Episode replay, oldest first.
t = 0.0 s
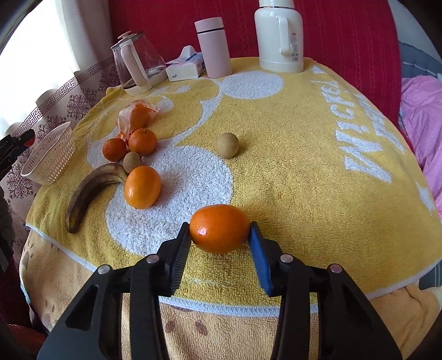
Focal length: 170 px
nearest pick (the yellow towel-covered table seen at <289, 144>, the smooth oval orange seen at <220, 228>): smooth oval orange
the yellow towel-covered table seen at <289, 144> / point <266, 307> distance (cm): 17.1
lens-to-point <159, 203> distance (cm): 16.7
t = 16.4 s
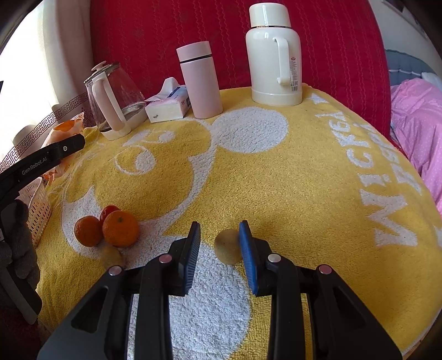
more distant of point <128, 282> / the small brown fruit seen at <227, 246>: small brown fruit seen at <227, 246>
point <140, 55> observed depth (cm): 60.7
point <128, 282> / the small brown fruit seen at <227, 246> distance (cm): 7.5
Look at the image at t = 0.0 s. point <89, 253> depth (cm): 13.6
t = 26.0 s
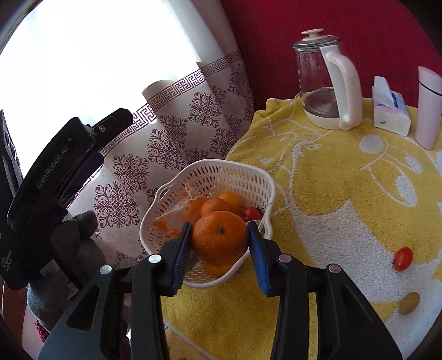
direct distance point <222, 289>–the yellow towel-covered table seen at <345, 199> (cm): 20.6
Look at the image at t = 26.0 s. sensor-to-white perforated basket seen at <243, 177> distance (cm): 24.2
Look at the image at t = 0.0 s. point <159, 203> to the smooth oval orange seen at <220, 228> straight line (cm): 9.2
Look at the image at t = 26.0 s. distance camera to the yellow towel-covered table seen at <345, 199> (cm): 19.1
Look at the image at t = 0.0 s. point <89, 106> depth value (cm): 56.8
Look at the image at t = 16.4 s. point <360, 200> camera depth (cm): 13.9
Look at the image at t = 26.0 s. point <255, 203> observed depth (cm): 24.7
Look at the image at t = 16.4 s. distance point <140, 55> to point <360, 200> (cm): 98.4
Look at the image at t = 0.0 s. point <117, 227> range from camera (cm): 15.4
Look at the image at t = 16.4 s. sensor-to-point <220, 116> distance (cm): 31.4
